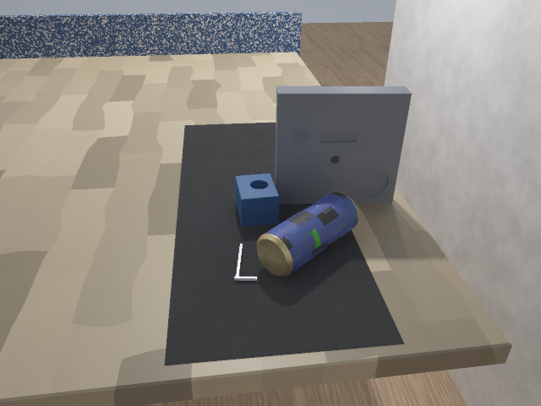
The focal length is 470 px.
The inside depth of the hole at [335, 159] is 0.012 meters.
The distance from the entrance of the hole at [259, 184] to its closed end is 0.011 meters.
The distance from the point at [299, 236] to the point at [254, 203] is 0.103 meters.
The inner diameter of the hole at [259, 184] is 0.024 meters.
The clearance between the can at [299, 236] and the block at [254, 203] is 0.037 meters.
